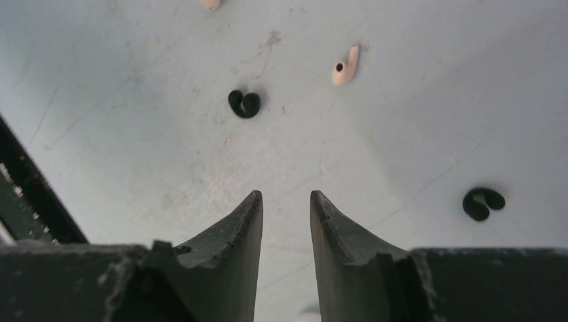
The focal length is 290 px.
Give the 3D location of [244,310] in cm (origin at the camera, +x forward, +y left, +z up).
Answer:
(8.6, 1.3, -4.5)

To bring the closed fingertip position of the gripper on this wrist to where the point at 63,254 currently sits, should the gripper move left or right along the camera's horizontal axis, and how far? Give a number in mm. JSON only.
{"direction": "left", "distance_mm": 26}

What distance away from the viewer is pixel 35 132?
28.2 centimetres

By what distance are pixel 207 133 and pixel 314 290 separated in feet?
0.550

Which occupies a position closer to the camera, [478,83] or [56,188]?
[478,83]

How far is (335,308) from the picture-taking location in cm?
6.4

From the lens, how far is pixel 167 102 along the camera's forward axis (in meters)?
0.251

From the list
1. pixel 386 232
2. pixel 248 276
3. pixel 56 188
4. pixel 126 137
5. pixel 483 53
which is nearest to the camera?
pixel 248 276

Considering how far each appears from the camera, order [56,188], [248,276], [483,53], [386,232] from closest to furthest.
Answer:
[248,276], [483,53], [386,232], [56,188]

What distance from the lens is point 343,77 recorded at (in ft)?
0.691

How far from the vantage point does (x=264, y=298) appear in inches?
10.52

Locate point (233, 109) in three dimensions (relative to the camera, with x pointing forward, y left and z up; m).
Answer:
(0.235, 0.043, 0.042)

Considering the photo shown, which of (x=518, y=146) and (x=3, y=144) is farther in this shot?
(x=3, y=144)

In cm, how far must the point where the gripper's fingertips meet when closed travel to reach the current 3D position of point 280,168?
9.4

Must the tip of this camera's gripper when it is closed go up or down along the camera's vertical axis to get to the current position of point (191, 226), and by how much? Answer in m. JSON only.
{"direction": "down", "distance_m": 0.043}

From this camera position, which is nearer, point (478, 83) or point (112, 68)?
point (478, 83)

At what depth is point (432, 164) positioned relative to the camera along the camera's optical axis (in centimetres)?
22.0

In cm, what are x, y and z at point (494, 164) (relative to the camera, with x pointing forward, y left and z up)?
(21.2, -15.5, -0.2)

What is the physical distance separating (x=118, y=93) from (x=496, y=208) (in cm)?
32.2

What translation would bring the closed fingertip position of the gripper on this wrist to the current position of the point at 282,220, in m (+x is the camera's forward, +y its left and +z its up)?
(0.101, 0.002, -0.033)

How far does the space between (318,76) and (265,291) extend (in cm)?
19.6

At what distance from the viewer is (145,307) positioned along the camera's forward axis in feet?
0.112

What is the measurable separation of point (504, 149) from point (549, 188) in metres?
0.043

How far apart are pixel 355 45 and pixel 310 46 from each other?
0.111 feet

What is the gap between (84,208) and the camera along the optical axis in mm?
287

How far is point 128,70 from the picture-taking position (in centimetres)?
25.2

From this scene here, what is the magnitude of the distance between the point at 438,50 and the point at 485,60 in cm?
3.2
